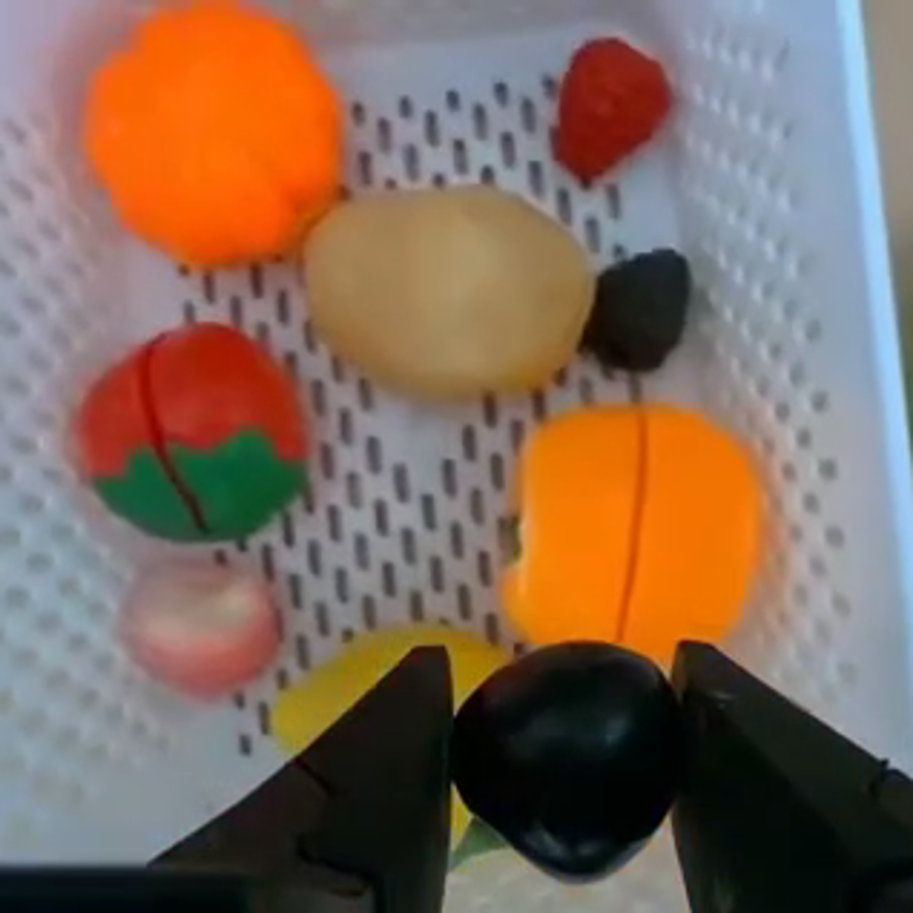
**What horizontal direction, left or right, takes the strawberry at [618, 87] to the round orange toy fruit at [216, 101] in this picture?
1: right
2: left**
2

**Would the strawberry at [618, 87] be too wide for fingers opened to 40 millimetres?
1: Yes
2: No**
2

